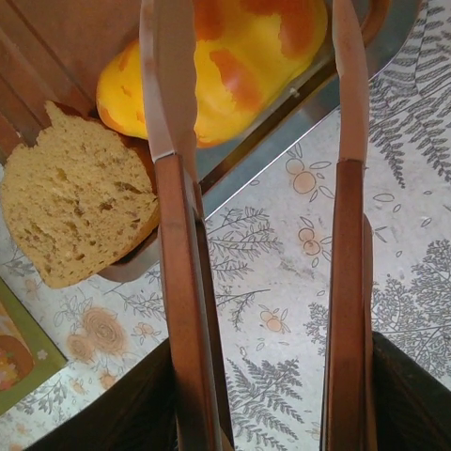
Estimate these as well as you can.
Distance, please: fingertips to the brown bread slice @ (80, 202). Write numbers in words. Seventeen centimetres.
